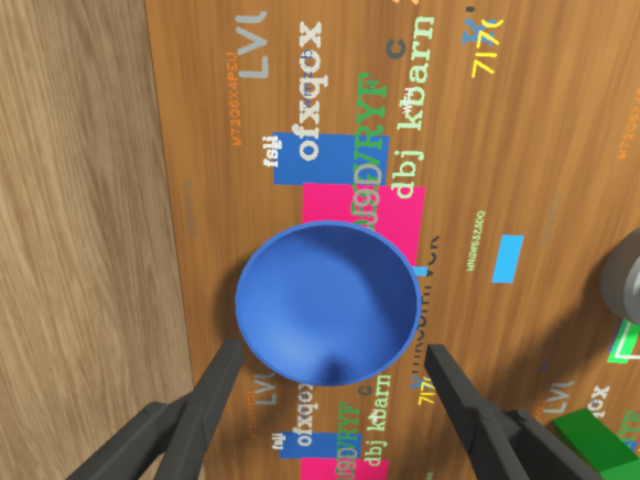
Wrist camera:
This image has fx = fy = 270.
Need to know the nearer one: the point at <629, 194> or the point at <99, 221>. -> The point at <629, 194>.
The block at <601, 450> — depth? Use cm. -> Roughly 21 cm.
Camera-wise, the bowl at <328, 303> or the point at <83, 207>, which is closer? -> The bowl at <328, 303>.
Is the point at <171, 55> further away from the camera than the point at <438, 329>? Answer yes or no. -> No.
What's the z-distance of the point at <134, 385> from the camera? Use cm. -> Roughly 117 cm.
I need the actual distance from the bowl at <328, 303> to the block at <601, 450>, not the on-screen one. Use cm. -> Roughly 25 cm.
